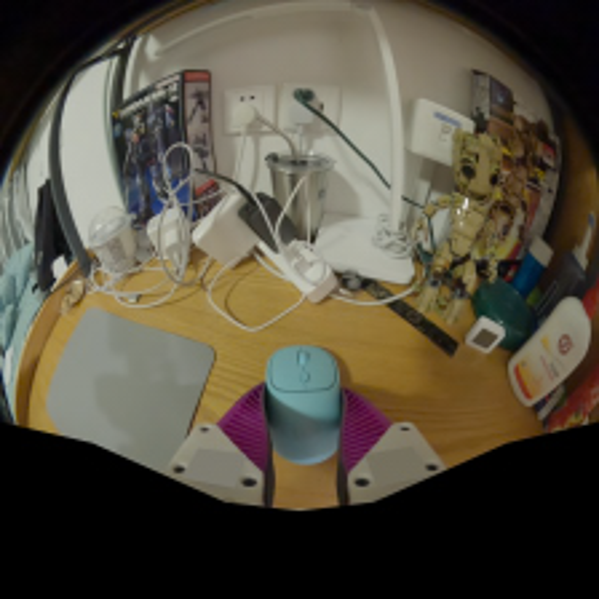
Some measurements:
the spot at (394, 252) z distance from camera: 0.310 m
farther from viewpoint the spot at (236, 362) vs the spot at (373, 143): the spot at (373, 143)
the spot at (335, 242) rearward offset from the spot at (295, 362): 0.180 m
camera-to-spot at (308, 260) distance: 0.266 m
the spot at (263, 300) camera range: 0.277 m
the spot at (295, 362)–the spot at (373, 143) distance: 0.325 m
